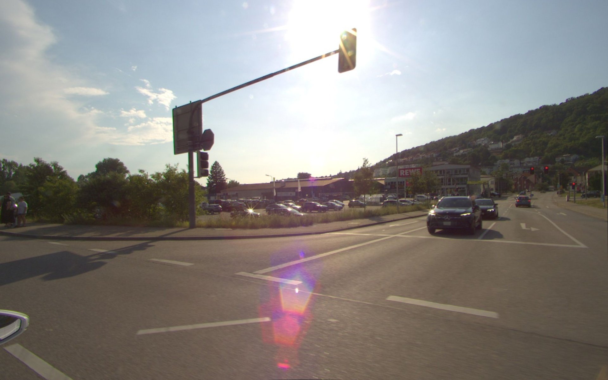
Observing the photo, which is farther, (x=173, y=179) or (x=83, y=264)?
(x=173, y=179)

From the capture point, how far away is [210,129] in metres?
13.8

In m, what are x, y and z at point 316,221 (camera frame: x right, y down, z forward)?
(0.83, 1.71, 21.15)

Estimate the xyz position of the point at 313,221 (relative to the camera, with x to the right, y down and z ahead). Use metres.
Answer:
(0.52, 1.50, 18.93)

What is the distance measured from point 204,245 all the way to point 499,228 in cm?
1485

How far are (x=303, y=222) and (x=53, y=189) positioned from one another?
14861 mm

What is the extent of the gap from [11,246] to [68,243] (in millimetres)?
1465

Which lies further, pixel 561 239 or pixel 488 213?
pixel 488 213

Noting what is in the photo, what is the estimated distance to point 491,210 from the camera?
2220 cm

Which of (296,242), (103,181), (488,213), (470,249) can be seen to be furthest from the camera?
(488,213)

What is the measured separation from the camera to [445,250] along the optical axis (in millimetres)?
9309

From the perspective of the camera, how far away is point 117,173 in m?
16.4

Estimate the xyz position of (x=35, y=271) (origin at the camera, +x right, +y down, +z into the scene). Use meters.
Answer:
(-5.53, 1.50, 6.39)

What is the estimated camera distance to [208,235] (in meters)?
12.0

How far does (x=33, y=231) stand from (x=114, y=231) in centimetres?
370

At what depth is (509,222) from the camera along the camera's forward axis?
787 inches

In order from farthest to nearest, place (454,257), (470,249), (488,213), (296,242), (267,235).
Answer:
(488,213) → (267,235) → (296,242) → (470,249) → (454,257)

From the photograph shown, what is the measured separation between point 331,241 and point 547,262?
631 centimetres

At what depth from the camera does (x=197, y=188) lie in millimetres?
16497

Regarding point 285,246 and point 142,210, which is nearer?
point 285,246

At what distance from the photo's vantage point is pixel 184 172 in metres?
16.4

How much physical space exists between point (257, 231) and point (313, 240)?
10.3 ft

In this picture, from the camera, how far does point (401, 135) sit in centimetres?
3205
